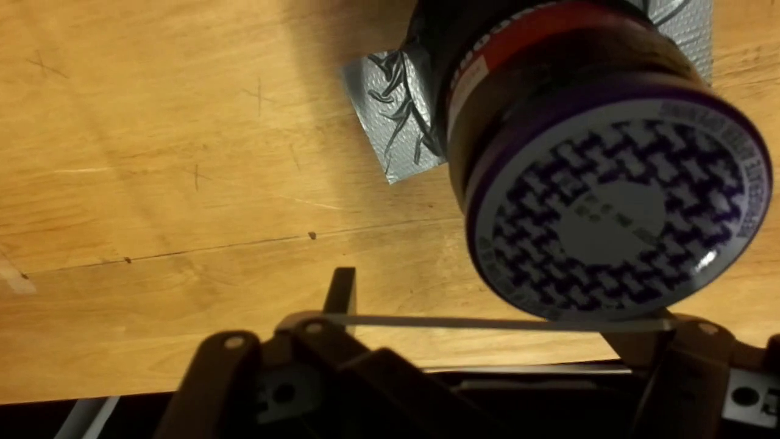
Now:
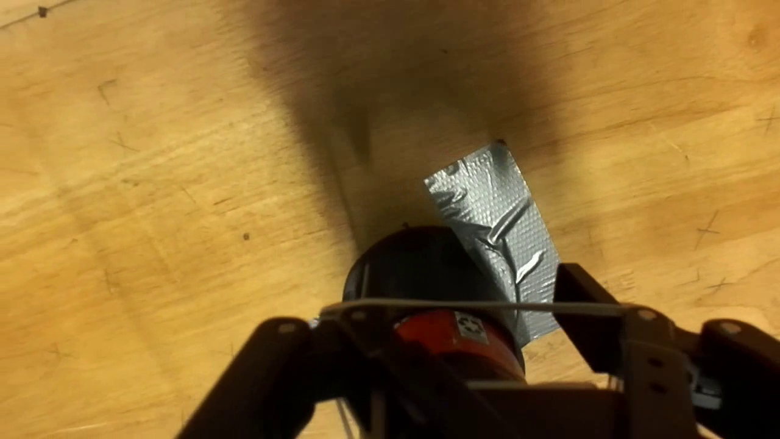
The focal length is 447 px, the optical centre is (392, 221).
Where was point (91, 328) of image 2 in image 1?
[80, 34]
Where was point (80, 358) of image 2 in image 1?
[71, 78]
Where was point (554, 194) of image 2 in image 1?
out of view
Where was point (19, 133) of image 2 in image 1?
out of view
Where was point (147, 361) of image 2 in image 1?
[153, 93]
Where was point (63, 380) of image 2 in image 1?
[52, 105]
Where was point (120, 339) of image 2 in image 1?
[120, 57]
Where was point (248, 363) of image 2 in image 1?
on the gripper
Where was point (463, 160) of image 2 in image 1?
out of view
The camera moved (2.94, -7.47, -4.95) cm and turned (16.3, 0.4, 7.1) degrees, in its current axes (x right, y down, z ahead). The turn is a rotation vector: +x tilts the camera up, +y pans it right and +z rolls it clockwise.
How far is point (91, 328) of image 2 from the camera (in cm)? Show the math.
In image 1: (80, 34)
Lens distortion: small
Corrected for the turn = (80, 34) rotated by (-16.3, -0.4, -7.1) degrees = (83, 207)
Disparity in y = 207 - 328 = -121 px
Pixels from centre = 207 - 221 = -14 px
Depth = (focal length * move down - pixels from centre * move ahead) / disparity = (447 * (-7.47) - (-14) * (-4.95)) / (-121) = (-3339.09 - 69.3) / (-121) = -3408.39 / (-121) = 28.2 cm
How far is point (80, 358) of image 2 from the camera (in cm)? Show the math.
In image 1: (71, 78)
Lens distortion: small
Corrected for the turn = (71, 78) rotated by (-16.3, -0.4, -7.1) degrees = (71, 248)
Disparity in y = 248 - 358 = -110 px
Pixels from centre = 248 - 221 = 27 px
Depth = (focal length * move down - pixels from centre * move ahead) / disparity = (447 * (-7.47) - 27 * (-4.95)) / (-110) = (-3339.09 - (-133.65)) / (-110) = -3205.44 / (-110) = 29.1 cm
